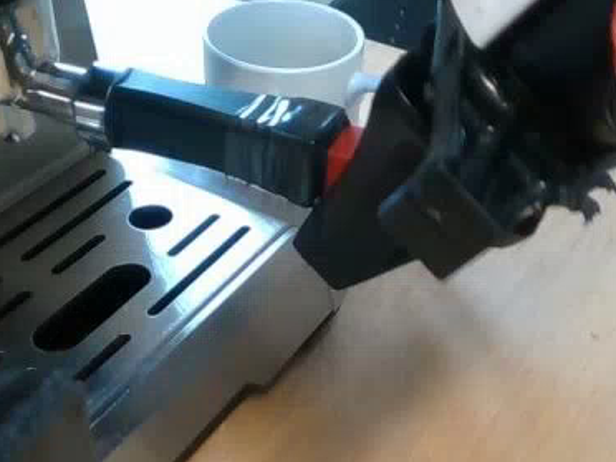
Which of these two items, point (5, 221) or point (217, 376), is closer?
point (217, 376)

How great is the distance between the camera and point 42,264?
41.1cm

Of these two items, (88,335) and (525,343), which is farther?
(525,343)

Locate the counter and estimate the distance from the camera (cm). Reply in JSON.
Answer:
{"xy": [537, 401], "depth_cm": 43.3}

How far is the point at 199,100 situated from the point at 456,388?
19.7 cm

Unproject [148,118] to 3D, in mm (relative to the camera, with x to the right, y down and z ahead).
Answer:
(-49, -35, 311)

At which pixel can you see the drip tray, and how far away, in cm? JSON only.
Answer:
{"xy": [73, 285], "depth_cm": 40.1}

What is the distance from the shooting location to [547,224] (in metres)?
0.54

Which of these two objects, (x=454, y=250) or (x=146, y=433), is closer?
(x=454, y=250)

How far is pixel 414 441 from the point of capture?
1.356 ft

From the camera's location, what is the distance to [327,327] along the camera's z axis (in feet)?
1.54

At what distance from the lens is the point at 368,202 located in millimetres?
274

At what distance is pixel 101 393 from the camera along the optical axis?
1.165 ft

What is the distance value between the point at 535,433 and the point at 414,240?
225 millimetres

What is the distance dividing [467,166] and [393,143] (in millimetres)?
44

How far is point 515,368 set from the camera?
44.9 cm

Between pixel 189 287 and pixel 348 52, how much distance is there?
174mm

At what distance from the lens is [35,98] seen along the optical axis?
0.33m

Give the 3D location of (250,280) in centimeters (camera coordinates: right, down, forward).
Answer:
(-2.3, 2.0, 40.6)

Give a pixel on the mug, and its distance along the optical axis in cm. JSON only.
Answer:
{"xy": [285, 52], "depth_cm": 54.3}
